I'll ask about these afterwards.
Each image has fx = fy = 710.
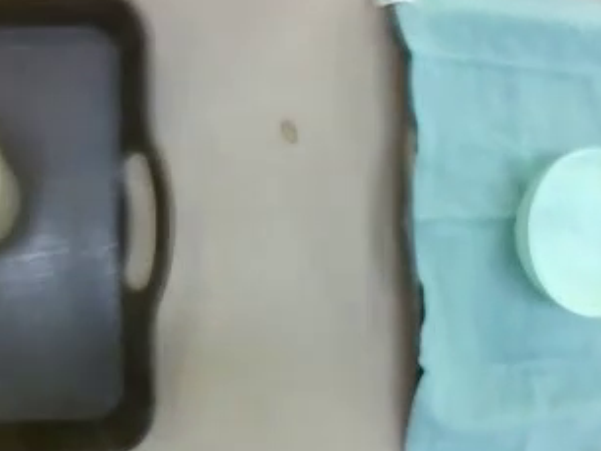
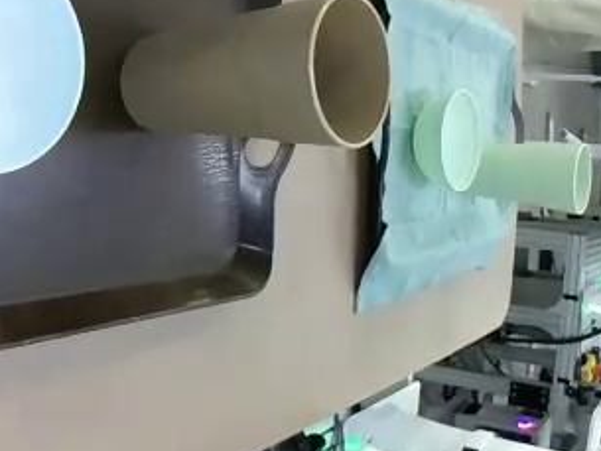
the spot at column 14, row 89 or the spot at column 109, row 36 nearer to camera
The spot at column 14, row 89.
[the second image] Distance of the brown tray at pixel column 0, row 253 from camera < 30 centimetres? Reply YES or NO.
NO.
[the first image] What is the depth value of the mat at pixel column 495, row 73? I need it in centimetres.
47.2 centimetres.
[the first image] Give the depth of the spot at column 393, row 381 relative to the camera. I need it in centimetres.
50.4 centimetres.
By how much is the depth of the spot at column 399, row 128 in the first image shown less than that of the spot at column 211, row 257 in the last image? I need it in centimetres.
10.5 centimetres.
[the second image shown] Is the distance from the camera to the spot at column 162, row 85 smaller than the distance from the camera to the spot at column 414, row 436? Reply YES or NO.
YES.
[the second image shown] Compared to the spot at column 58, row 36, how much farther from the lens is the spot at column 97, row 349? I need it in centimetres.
13.8 centimetres.
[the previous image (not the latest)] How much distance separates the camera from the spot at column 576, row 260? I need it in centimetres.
44.6 centimetres.
